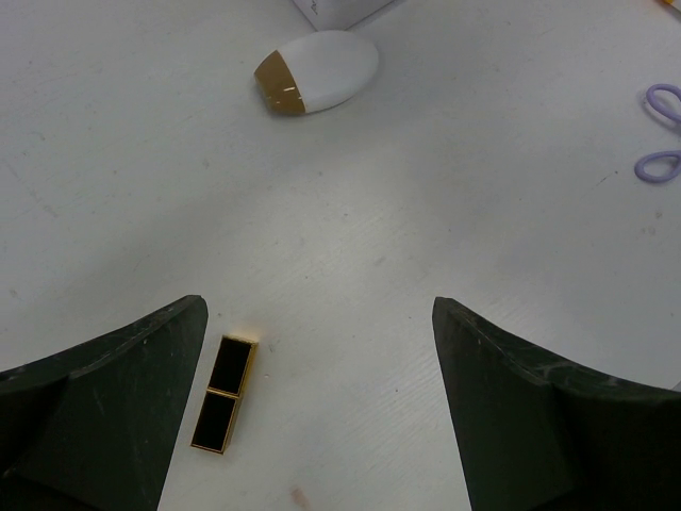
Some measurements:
If you measured from the camera, would point (522, 286) or point (67, 355) be closer? Format: JSON
Answer: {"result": "point (67, 355)"}
Give me the direct distance from point (372, 439) to point (67, 355). Give it in millimeters. Format: JSON
Answer: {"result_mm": 246}
camera to point (605, 70) distance pls
Give it in millimeters. Format: JSON
Answer: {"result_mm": 361}
Identify whichever of point (106, 364) and point (496, 246) lies farther from the camera. Format: JSON
Answer: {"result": "point (496, 246)"}
What's the camera's distance to point (372, 439) (millimeters)? Format: JSON
Answer: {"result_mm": 295}
distance from point (106, 364) to point (496, 246) (millimeters)? Format: JSON
Answer: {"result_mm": 299}
